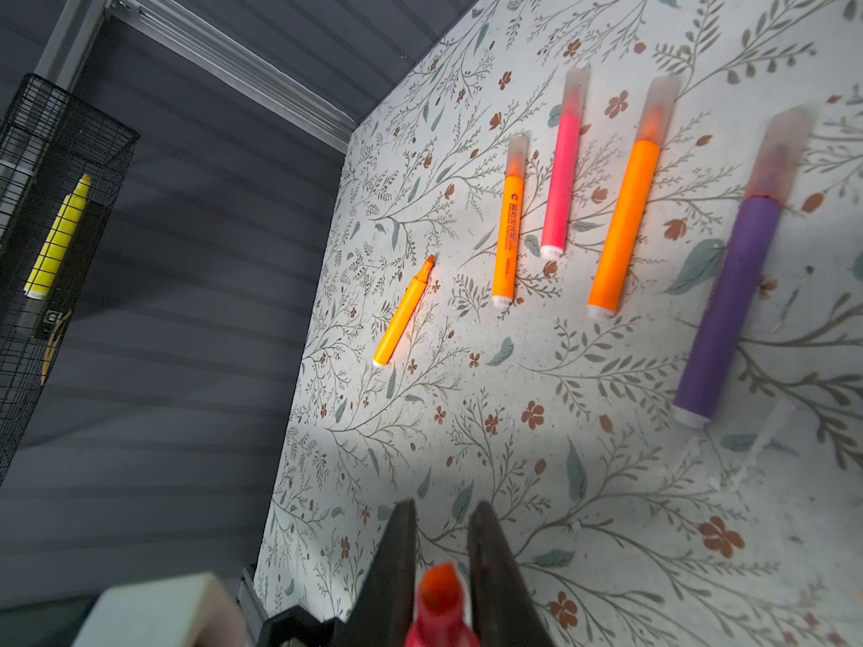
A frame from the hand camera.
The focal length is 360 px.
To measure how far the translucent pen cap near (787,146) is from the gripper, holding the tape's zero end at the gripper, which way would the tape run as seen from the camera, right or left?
right
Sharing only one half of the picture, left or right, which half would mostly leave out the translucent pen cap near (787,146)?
left
